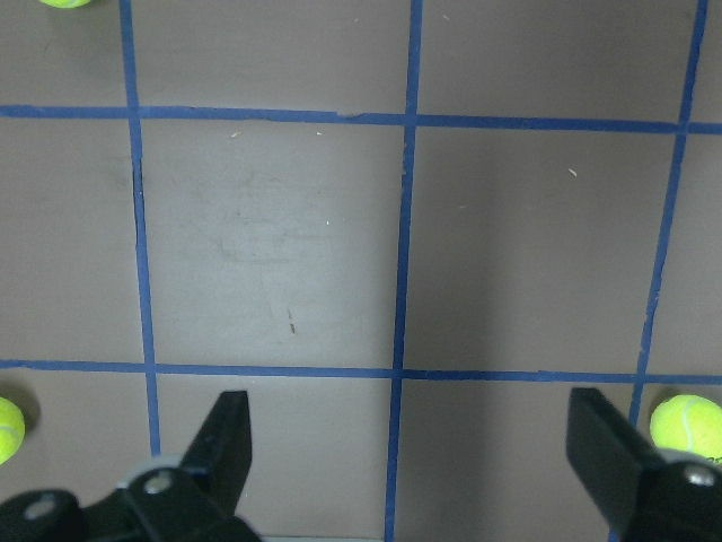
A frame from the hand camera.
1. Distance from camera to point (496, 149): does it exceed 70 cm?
No
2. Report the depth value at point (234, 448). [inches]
About 5.0 in
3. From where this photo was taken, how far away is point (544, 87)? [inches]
About 17.6 in
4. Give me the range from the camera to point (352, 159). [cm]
About 46.0 cm
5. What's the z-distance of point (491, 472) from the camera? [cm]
About 53.6 cm
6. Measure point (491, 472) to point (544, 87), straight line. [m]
About 0.372 m
